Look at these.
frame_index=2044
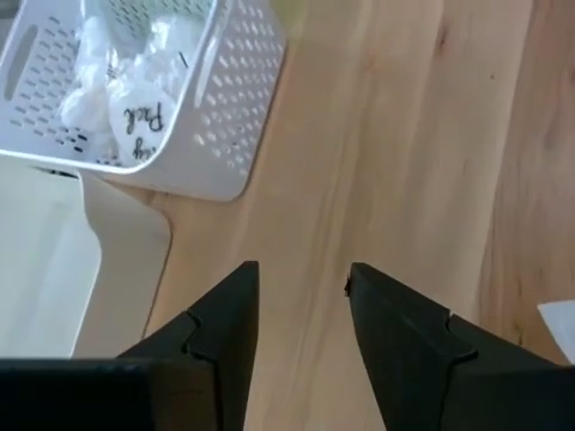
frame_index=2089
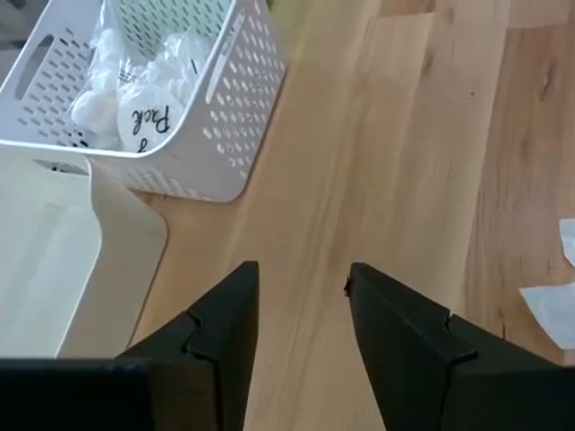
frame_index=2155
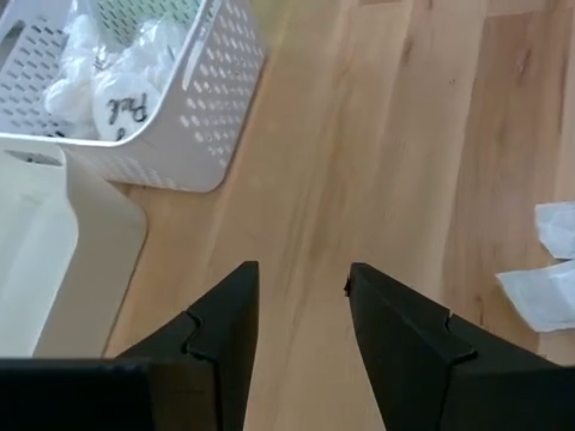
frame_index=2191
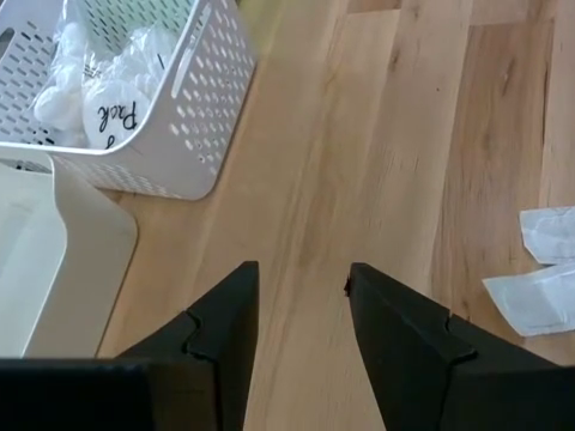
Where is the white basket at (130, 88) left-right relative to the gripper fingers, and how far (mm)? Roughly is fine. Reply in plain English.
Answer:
Best guess: 102 mm left.
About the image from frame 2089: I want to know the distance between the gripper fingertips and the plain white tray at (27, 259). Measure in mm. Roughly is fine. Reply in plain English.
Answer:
It's 296 mm.
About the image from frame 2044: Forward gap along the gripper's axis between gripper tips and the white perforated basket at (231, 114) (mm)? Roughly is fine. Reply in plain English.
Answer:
It's 130 mm.
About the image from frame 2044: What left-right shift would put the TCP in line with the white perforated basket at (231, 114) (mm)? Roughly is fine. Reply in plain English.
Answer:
Close to 32 mm left.
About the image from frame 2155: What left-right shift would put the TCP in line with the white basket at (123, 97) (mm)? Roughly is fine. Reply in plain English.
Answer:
107 mm left or so.
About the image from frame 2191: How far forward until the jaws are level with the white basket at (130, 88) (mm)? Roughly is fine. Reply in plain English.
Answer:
Around 168 mm to go.
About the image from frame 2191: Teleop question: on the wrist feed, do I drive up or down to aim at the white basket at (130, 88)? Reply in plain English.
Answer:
Looks like up.
